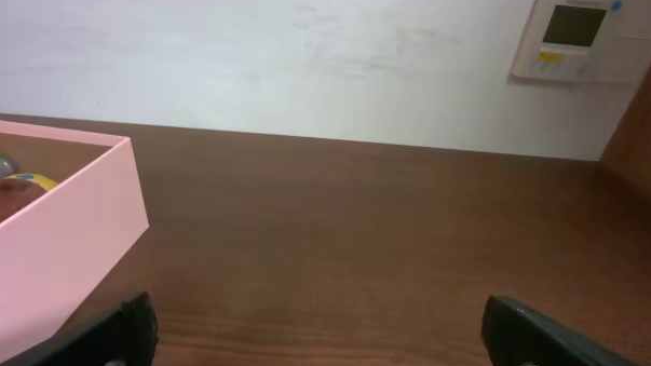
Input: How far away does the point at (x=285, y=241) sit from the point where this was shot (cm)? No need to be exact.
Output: The camera is 38 cm from the point at (x=285, y=241).
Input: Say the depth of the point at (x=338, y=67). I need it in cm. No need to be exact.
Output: Estimated at 56 cm.
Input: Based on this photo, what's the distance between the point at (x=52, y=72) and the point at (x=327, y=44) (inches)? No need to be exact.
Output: I get 18 in.
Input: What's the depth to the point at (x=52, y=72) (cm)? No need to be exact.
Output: 56 cm, roughly.
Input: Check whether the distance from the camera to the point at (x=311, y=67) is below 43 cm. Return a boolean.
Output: False
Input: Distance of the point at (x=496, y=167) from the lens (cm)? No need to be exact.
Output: Maybe 59 cm.
